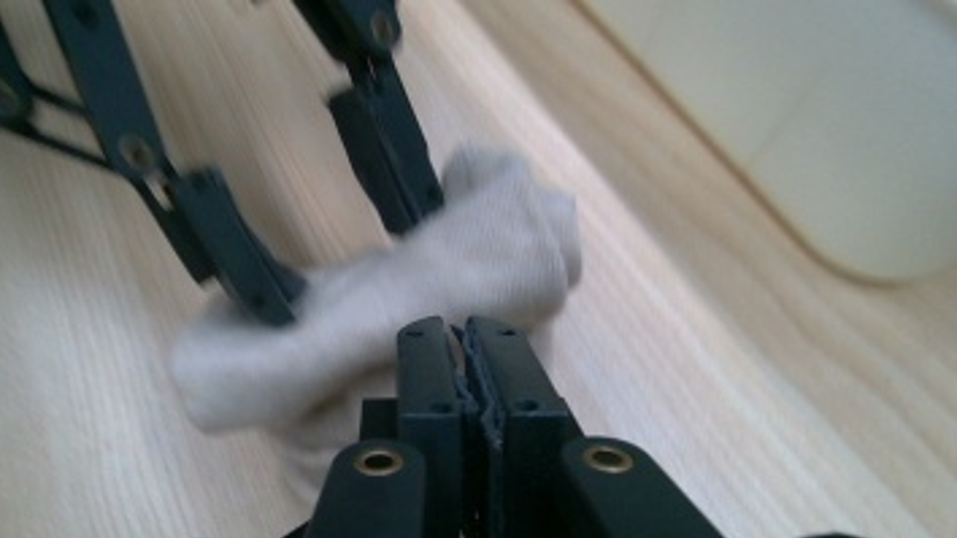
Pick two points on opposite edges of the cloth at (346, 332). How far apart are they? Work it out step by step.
Physical size: about 7.4 cm
Endpoints: (214, 432), (541, 187)
Apparent size = sqrt((541 - 214)^2 + (432 - 187)^2) = 409 px
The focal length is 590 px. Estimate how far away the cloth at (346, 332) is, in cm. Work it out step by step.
Depth = focal length * physical size / apparent size = 590 * 7.4 / 409 = 10.7 cm
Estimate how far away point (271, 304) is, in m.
0.11
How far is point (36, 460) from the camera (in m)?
0.15
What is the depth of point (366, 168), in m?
0.15
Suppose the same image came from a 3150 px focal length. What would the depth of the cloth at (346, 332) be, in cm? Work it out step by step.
Depth = focal length * physical size / apparent size = 3150 * 7.4 / 409 = 57.0 cm
